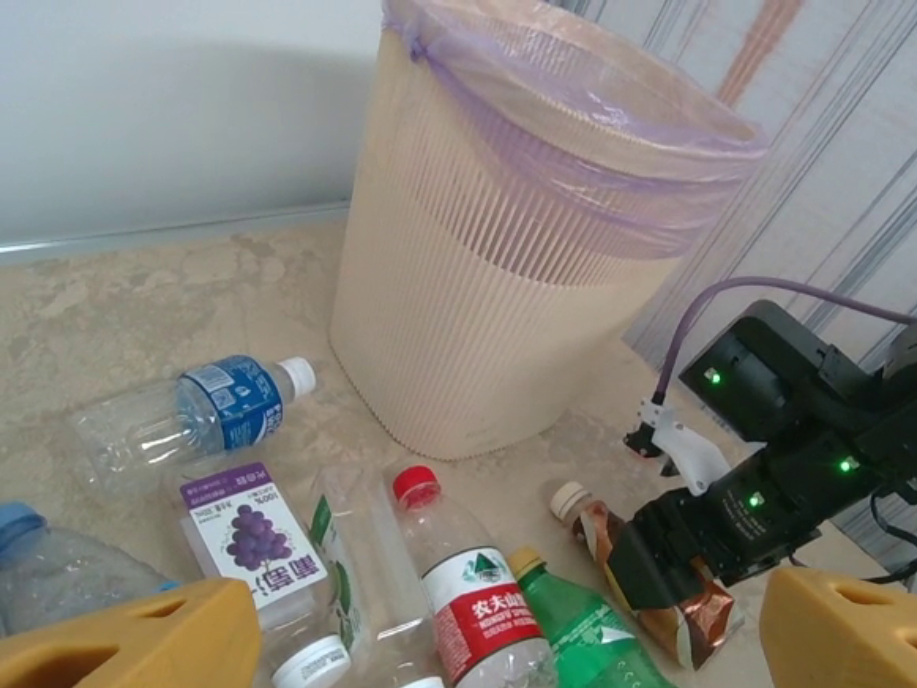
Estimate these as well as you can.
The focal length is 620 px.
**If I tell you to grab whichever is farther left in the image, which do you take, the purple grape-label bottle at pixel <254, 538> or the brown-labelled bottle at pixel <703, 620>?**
the purple grape-label bottle

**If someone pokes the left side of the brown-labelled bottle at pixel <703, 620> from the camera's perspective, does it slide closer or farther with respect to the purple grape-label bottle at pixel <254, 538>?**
farther

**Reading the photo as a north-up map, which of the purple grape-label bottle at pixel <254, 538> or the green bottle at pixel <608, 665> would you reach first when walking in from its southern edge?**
the green bottle

